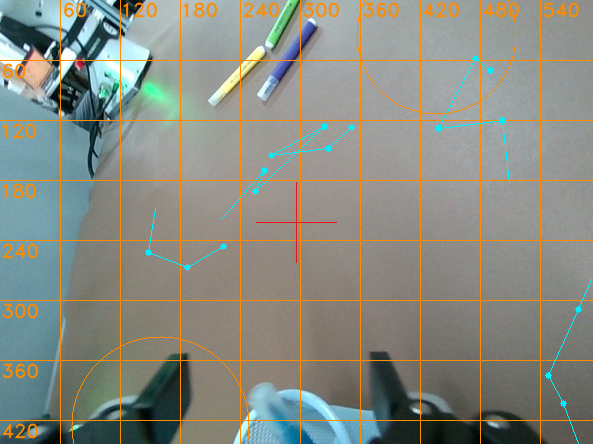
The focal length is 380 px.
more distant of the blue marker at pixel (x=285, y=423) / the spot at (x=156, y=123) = the spot at (x=156, y=123)
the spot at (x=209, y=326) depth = 43.7 centimetres
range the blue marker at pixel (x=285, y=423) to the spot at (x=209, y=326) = 25.2 centimetres
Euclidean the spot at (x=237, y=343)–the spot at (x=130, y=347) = 23.2 centimetres
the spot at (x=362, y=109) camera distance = 40.8 centimetres
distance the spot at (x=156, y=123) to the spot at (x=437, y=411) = 85.8 centimetres
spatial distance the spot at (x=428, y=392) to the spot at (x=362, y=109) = 28.5 centimetres
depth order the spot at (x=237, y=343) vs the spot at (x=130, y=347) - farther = the spot at (x=130, y=347)
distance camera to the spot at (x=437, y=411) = 10.7 centimetres
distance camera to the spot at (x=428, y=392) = 25.1 centimetres
